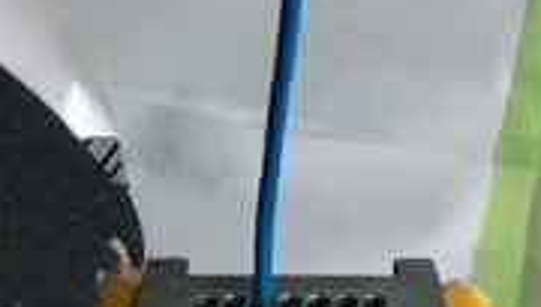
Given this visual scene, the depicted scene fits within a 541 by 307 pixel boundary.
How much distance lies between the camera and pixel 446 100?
20.68 inches

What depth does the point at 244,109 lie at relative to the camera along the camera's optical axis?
589 millimetres

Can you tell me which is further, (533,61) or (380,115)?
(380,115)

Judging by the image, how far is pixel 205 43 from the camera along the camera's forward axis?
22.31 inches

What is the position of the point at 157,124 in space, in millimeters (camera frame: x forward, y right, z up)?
(631, -79, 20)

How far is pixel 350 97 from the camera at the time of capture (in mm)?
550

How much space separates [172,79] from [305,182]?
11.0 centimetres

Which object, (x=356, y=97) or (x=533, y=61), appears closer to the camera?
(x=533, y=61)

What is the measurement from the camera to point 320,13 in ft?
1.707

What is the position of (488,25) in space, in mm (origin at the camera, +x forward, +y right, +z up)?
(488, 117, 69)

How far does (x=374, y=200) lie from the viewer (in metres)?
0.590

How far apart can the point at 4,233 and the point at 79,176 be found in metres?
0.083

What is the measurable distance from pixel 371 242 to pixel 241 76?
0.472ft

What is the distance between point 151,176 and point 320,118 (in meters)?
0.159

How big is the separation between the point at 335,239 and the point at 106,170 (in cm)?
18.2

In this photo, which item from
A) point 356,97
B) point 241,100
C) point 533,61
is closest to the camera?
point 533,61

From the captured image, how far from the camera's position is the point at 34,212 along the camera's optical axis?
0.608 meters

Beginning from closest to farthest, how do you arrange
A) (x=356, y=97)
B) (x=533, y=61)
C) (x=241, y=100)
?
(x=533, y=61) < (x=356, y=97) < (x=241, y=100)

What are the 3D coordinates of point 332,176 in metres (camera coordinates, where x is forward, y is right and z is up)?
(0.591, 0.040, -0.015)

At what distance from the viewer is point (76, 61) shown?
24.14 inches

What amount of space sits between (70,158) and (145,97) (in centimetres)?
7.7

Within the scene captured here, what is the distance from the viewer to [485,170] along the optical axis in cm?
54.6
